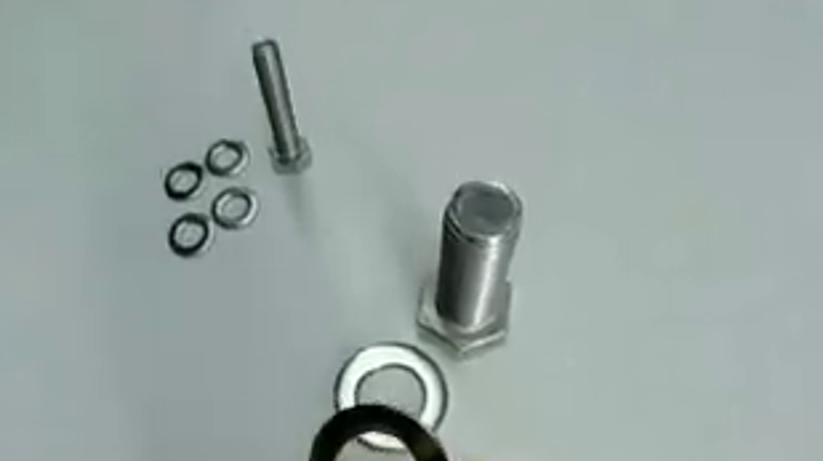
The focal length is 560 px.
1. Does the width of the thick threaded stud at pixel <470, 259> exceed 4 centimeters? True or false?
False.
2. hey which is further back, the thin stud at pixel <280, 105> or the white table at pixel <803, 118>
It would be the white table.
